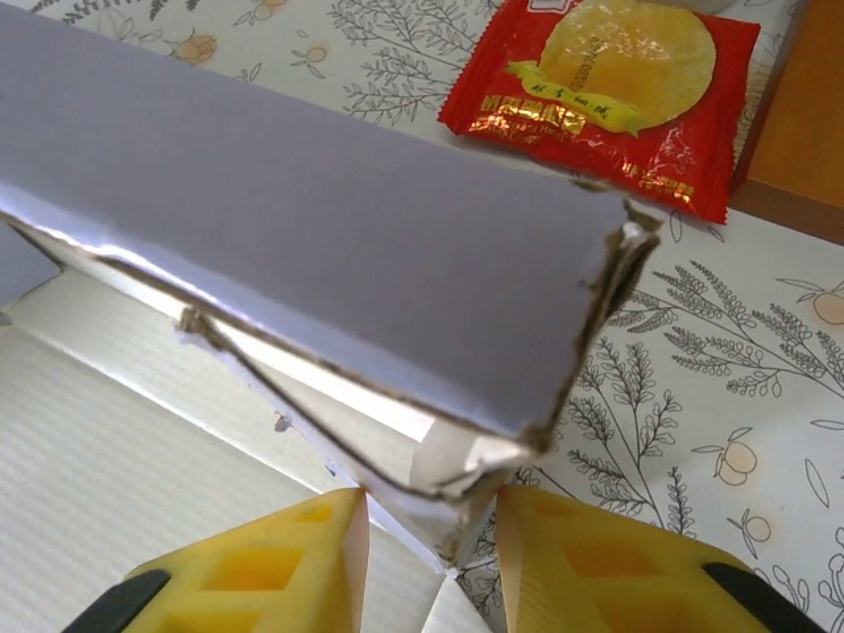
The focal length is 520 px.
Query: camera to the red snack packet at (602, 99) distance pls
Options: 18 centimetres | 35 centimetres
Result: 18 centimetres
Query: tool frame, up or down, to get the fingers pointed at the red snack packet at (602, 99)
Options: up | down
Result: up
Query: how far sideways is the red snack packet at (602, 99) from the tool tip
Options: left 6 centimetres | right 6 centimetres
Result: right 6 centimetres
